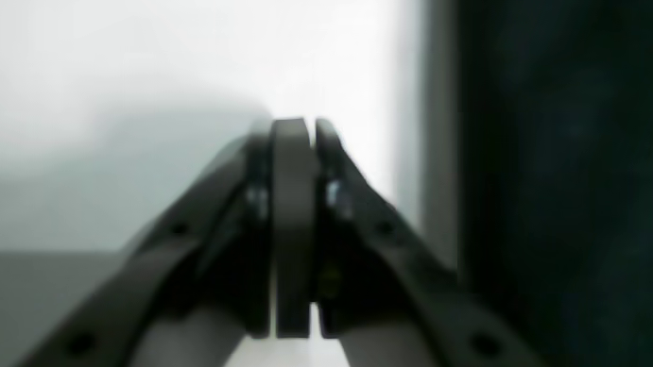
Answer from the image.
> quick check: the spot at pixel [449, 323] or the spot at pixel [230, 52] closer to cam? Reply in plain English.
Of the two, the spot at pixel [449, 323] and the spot at pixel [230, 52], the one nearest the camera is the spot at pixel [449, 323].
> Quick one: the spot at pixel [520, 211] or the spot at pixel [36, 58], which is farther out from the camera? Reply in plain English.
Between the spot at pixel [36, 58] and the spot at pixel [520, 211], the object deeper in the scene is the spot at pixel [520, 211].
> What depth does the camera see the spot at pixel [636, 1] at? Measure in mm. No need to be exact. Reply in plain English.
From where the picture was taken, the spot at pixel [636, 1] is about 146 mm away.
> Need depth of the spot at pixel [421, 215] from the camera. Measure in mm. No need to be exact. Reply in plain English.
The estimated depth of the spot at pixel [421, 215] from the camera is 139 mm.
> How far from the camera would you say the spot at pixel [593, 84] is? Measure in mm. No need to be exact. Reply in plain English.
Along the camera's viewing axis, the spot at pixel [593, 84] is 144 mm out.
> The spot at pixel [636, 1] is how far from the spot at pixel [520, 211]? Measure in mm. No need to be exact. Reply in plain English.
Taking depth into account, the spot at pixel [520, 211] and the spot at pixel [636, 1] are 67 mm apart.
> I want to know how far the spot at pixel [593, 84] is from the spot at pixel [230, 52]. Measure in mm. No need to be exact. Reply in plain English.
The distance separating the spot at pixel [593, 84] and the spot at pixel [230, 52] is roughly 99 mm.
